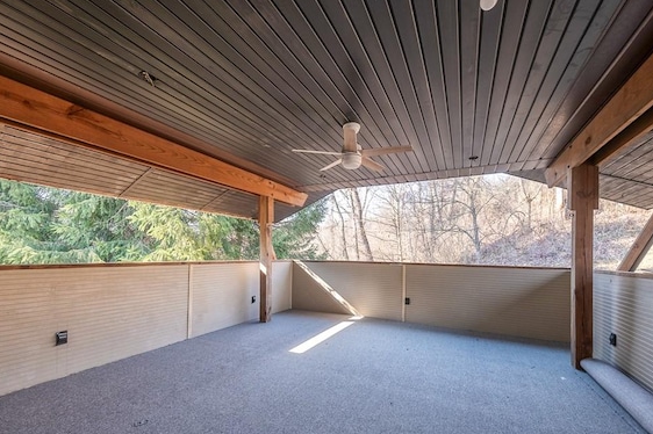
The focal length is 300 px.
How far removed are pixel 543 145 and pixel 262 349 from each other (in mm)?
4167

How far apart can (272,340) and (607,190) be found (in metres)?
5.57

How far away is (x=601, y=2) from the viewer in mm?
1449

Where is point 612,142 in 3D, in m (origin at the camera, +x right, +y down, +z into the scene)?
(2.73, -0.71, 2.77)

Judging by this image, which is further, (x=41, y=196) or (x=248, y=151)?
(x=41, y=196)

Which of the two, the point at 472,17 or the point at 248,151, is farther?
the point at 248,151

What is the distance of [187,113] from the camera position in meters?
2.83

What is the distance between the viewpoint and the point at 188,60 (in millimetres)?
2065

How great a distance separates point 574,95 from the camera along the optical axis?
2.32 meters

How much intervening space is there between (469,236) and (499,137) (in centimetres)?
687

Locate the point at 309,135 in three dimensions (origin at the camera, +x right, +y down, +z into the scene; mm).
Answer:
(-182, -892, 3288)

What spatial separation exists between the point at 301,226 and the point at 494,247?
20.1ft

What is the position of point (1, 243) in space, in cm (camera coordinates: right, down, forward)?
(-712, 59, 668)

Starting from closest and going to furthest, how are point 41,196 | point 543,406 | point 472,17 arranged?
point 472,17
point 543,406
point 41,196

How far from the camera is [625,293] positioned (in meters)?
2.75

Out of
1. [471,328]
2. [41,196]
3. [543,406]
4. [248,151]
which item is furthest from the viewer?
[41,196]

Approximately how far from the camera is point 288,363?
3216mm

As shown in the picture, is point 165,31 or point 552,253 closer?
point 165,31

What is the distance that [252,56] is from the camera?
2003 mm

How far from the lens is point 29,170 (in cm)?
359

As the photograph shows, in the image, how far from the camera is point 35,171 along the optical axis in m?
3.65

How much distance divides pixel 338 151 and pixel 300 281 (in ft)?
11.3

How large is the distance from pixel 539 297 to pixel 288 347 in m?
3.63
